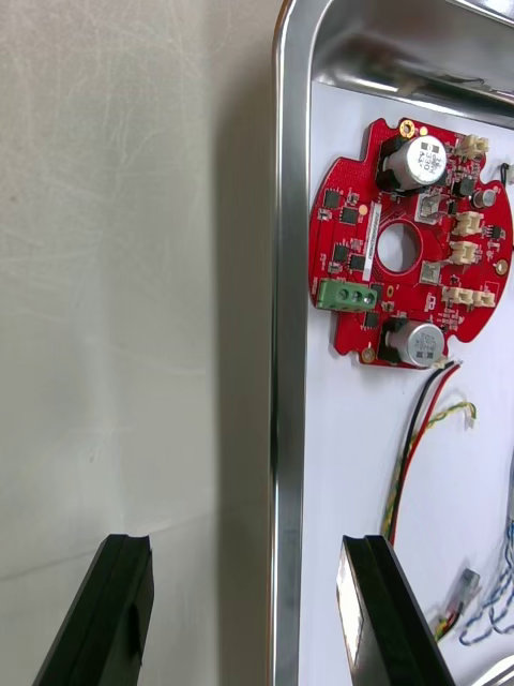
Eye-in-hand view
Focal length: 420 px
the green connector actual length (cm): 1.9
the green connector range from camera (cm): 14.3
